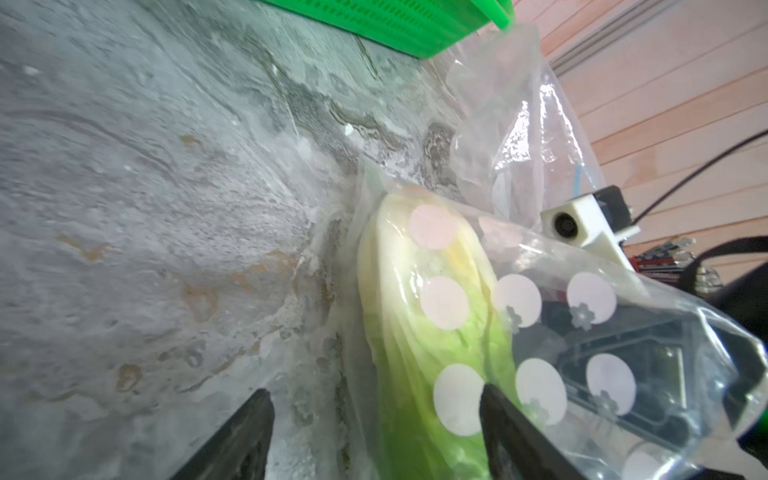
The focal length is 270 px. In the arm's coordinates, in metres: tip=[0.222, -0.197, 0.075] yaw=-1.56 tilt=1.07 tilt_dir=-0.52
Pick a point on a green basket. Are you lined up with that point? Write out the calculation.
Green basket: pixel (420, 27)
Where the gripper would land if lowered straight down: (296, 387)
Error right in the picture ≈ 0.065 m
Error up in the picture ≈ 0.280 m
Picture right, in the arm's axes = (cos(yaw), sin(yaw)) = (cos(-1.56), sin(-1.56)) = (0.011, -1.000)
Picture up, in the arm's axes = (-sin(yaw), cos(yaw)) = (1.000, 0.011)
Move = error right × picture right + error up × picture up = 0.065 × (0.011, -1.000) + 0.280 × (1.000, 0.011) = (0.281, -0.062) m
Goal = tip + move = (0.222, -0.197) + (0.281, -0.062) = (0.503, -0.259) m
Length of the move = √(0.281² + (-0.062)²) = 0.288 m
Lined up (within 0.02 m)? 0.288 ≥ 0.02, so no
